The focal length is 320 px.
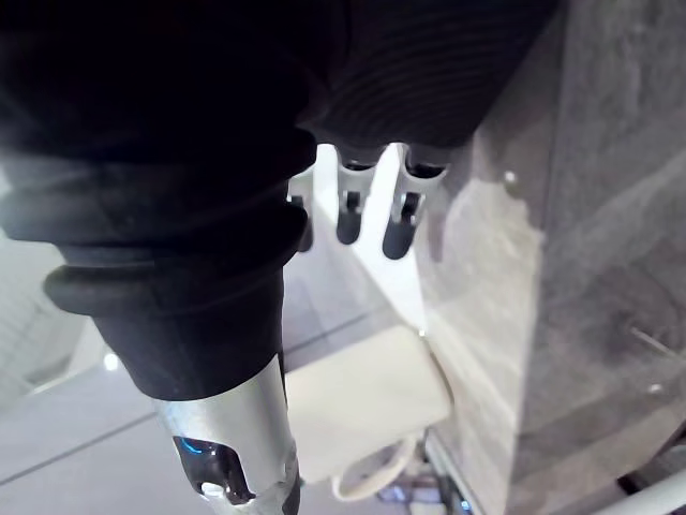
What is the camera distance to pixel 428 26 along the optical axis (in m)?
0.062

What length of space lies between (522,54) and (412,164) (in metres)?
0.050

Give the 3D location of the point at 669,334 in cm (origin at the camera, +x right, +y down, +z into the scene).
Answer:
(18.6, 3.6, 17.6)

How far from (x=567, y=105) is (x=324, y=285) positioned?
630 mm

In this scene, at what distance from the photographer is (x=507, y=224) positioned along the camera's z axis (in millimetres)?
117

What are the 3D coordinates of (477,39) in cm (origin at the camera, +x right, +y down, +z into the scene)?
(2.9, -4.7, 6.6)

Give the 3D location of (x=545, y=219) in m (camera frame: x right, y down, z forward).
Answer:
(0.065, -0.015, 0.100)

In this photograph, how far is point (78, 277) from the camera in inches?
1.97

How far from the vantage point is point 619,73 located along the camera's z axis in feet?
0.258

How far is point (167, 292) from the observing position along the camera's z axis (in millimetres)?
51

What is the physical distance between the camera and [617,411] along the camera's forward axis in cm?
22.0

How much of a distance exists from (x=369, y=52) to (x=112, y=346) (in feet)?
0.251

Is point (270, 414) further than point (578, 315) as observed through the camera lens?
No

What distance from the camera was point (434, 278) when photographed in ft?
0.685

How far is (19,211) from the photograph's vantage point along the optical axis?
44 mm

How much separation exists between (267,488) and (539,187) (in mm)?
117

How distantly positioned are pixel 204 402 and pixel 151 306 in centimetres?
2.9

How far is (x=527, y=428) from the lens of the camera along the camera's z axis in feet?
0.627

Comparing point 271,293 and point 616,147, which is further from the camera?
point 616,147

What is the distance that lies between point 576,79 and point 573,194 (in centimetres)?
3.4

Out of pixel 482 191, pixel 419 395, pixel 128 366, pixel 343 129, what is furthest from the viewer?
pixel 419 395

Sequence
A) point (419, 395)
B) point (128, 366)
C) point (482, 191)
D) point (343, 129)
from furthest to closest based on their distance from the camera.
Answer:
point (419, 395), point (482, 191), point (343, 129), point (128, 366)

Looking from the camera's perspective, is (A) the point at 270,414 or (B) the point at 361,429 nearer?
(A) the point at 270,414
